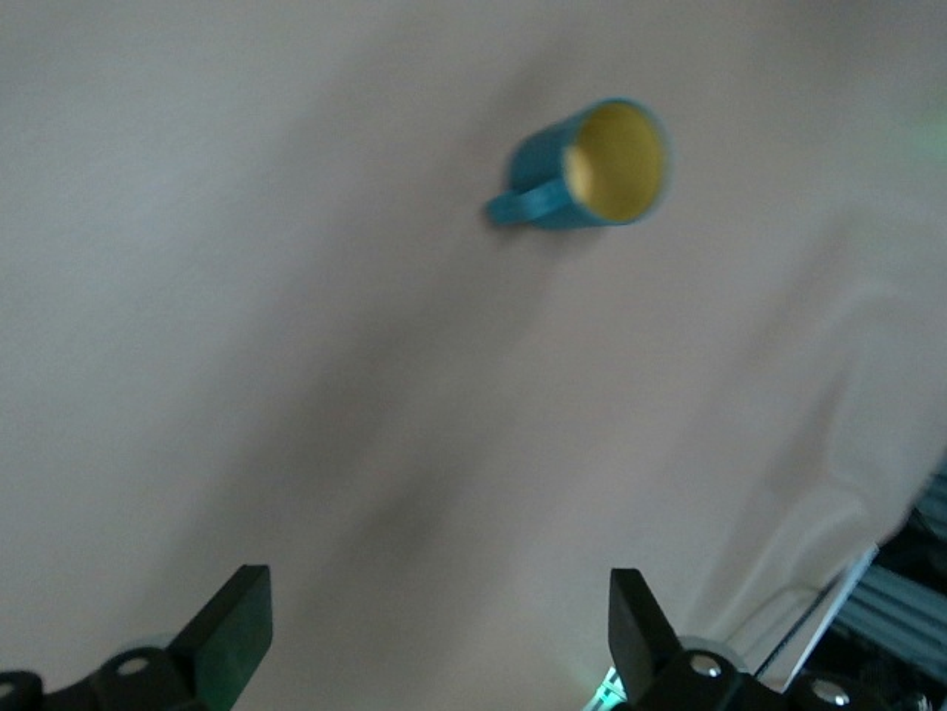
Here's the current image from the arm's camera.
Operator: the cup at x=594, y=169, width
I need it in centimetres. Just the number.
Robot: 7.1
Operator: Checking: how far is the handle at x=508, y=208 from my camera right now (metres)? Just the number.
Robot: 0.410
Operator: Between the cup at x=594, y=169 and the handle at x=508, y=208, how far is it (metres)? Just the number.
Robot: 0.081
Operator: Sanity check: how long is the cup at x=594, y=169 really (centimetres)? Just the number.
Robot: 11.3
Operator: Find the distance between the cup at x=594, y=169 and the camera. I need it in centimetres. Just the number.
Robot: 43.7
